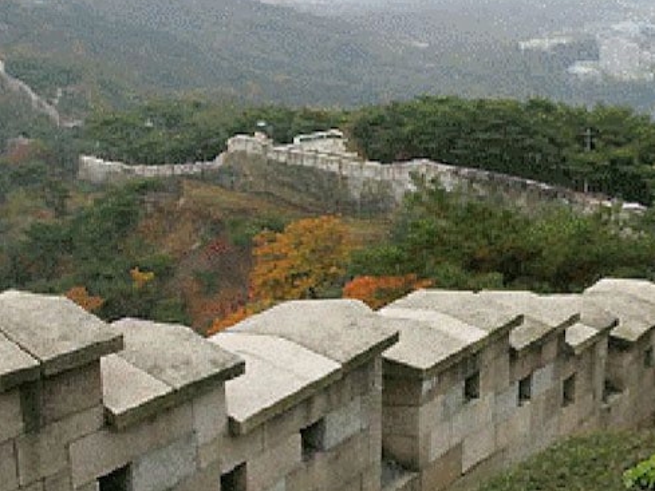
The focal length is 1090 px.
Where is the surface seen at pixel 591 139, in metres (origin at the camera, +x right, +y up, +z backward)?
(9.68, 3.91, -39.57)

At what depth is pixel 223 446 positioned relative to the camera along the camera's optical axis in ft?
17.5

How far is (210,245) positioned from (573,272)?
974 inches

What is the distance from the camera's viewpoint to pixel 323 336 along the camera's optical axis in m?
6.05

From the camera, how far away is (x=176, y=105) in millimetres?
66727

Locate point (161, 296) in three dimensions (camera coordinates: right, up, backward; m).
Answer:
(-5.47, -1.70, -37.20)

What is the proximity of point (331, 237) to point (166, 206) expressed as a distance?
46.4 feet

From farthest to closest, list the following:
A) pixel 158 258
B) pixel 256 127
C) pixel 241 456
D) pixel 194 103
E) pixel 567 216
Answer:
pixel 194 103 > pixel 256 127 > pixel 158 258 > pixel 567 216 > pixel 241 456

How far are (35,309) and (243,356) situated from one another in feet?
4.09

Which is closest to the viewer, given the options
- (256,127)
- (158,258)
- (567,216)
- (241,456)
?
(241,456)

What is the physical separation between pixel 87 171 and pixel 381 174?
68.7ft

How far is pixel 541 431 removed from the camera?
8.02 meters

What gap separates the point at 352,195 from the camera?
142 feet

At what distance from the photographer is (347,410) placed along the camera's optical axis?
6.07 meters

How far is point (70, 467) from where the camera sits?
186 inches

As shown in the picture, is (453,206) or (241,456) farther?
(453,206)

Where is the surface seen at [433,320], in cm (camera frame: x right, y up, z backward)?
(68, -48, -700)

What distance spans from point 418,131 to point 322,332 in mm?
38803

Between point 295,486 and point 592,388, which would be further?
point 592,388

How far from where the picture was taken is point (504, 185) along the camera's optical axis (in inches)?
1536

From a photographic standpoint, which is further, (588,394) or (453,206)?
(453,206)

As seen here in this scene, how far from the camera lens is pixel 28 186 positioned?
5149cm

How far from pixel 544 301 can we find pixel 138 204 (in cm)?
3751
